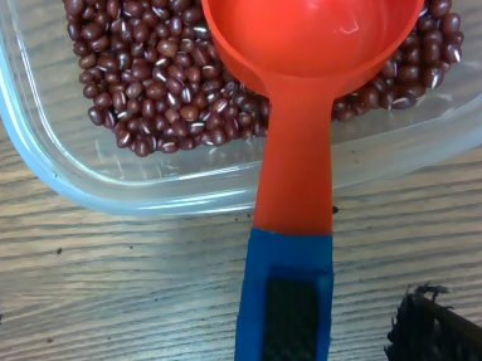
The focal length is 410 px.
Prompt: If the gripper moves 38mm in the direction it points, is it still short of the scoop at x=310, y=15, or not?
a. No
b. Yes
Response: b.

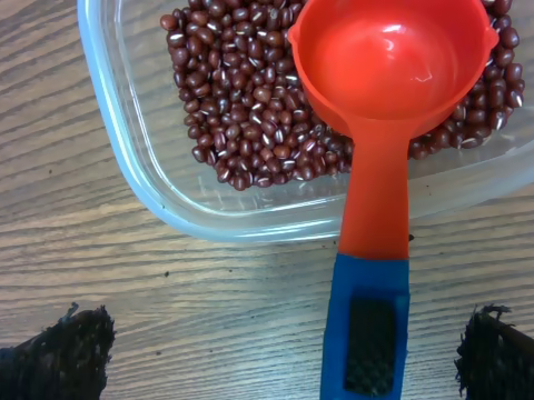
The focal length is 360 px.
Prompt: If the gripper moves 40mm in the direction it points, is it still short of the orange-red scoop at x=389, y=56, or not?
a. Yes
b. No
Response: a.

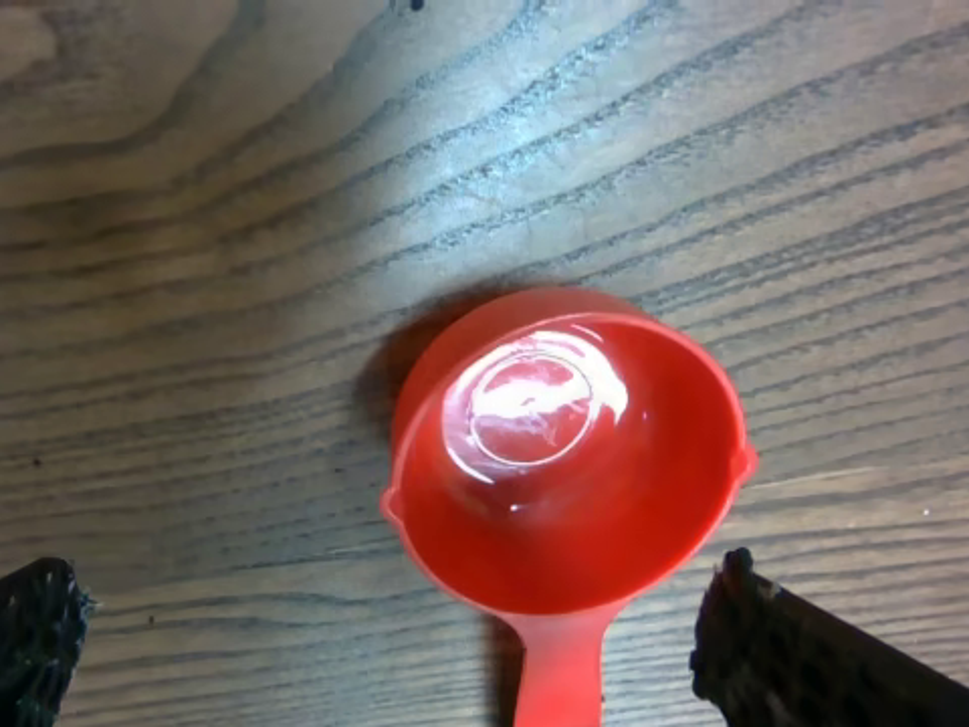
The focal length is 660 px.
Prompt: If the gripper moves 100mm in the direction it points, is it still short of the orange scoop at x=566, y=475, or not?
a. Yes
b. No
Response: b.

